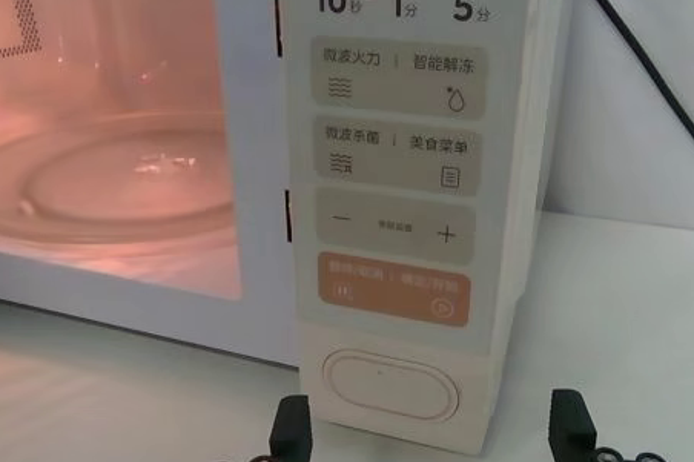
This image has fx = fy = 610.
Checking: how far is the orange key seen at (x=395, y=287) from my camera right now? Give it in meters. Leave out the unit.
0.23

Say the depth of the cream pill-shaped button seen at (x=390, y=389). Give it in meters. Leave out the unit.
0.25

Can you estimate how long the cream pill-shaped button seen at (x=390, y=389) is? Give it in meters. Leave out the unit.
0.06

